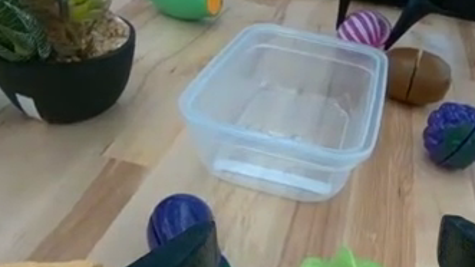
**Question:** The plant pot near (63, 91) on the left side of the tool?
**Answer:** yes

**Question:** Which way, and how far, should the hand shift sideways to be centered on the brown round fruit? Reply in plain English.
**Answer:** 4.3 inches right.

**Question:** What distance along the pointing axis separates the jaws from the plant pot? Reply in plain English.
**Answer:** 8.2 inches in the pointing direction.

